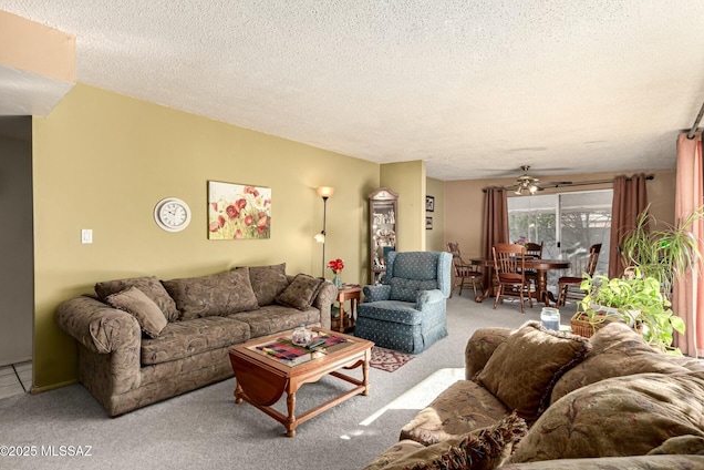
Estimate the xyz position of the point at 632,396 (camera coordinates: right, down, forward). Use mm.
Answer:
(732, 420, 927)

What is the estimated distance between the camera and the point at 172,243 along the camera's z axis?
3473mm

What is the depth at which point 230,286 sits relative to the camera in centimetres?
348

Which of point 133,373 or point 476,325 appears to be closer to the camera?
point 133,373

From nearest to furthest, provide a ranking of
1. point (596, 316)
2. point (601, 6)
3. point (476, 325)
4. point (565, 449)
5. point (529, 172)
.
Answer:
1. point (565, 449)
2. point (601, 6)
3. point (596, 316)
4. point (476, 325)
5. point (529, 172)

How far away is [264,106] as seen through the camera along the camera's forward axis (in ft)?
11.0

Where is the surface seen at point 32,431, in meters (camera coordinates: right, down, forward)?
(-1.99, 1.23, 2.21)

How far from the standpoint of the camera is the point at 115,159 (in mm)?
3098

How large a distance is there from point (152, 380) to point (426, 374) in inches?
86.1

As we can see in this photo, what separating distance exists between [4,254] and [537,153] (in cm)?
651

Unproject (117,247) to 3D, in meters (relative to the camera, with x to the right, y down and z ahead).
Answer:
(-2.06, 0.11, 3.12)

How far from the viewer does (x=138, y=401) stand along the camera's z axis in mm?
2452

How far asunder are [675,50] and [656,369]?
2.18 metres

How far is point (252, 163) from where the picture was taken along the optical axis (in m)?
4.16

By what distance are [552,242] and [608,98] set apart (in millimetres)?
4650

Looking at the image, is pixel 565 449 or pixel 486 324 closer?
pixel 565 449

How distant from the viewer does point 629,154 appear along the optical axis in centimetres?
514

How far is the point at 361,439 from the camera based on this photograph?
216cm

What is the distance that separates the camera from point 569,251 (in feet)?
22.9

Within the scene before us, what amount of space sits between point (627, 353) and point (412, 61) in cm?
205

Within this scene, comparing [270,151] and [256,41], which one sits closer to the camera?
[256,41]

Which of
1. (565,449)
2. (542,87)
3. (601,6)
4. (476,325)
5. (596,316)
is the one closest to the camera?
(565,449)

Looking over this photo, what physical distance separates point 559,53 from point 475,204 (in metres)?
5.75
